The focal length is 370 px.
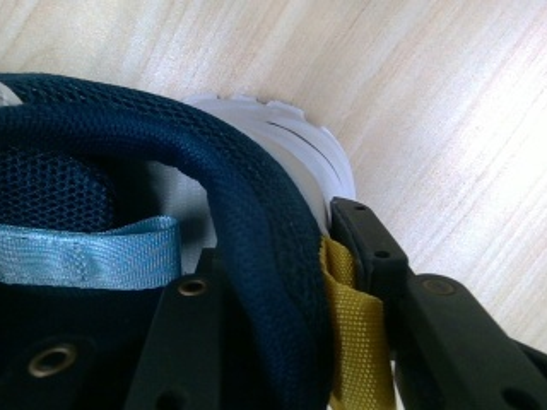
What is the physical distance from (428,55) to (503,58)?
0.101 feet

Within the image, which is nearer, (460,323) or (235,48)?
(460,323)

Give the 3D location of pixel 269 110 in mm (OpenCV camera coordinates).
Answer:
(-2, -36, 141)

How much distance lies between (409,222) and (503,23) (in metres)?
0.085

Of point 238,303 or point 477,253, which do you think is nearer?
point 238,303

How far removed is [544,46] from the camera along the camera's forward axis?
0.487ft

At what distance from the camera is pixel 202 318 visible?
0.064m

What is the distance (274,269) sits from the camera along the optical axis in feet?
0.237

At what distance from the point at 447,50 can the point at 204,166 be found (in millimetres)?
117

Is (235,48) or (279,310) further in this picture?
(235,48)

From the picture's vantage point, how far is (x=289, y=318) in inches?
2.73

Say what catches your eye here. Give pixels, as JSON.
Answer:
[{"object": "navy mesh collar", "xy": [240, 187]}]

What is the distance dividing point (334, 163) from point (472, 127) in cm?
6.1

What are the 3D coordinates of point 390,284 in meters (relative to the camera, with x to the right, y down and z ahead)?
(0.024, 0.016, 0.076)

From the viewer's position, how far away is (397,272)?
0.076m

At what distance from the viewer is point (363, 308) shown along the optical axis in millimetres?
71

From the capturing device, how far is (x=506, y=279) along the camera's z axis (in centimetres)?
17.1

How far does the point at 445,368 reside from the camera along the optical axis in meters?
0.054
